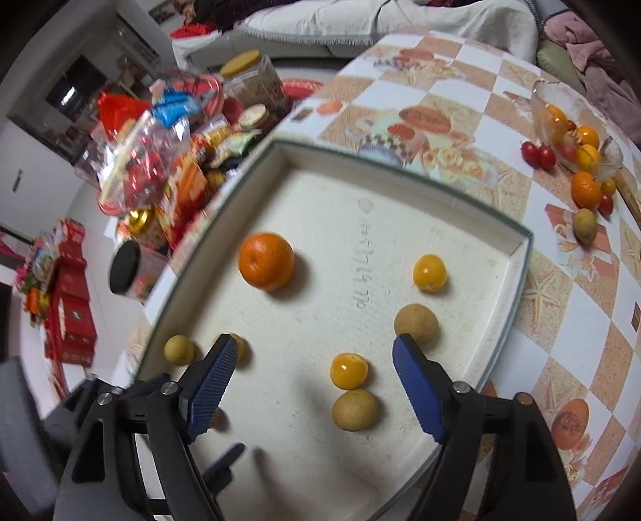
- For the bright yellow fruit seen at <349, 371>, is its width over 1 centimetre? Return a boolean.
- true
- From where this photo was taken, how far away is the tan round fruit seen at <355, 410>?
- 11.7 centimetres from the camera.
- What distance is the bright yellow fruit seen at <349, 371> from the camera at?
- 12.8 centimetres or so.
